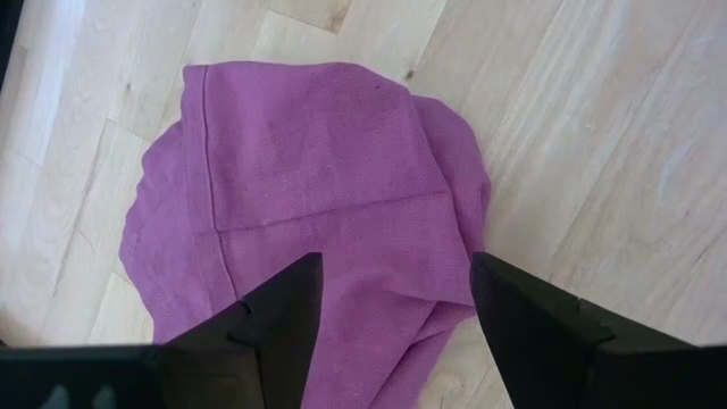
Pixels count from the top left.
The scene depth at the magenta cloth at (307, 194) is 17 cm.
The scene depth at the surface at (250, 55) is 21 cm.
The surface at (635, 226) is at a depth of 15 cm.
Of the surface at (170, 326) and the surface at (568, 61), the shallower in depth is the surface at (568, 61).
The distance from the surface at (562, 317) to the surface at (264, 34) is 21 cm.
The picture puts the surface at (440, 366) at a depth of 18 cm.
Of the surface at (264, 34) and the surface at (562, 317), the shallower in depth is the surface at (562, 317).
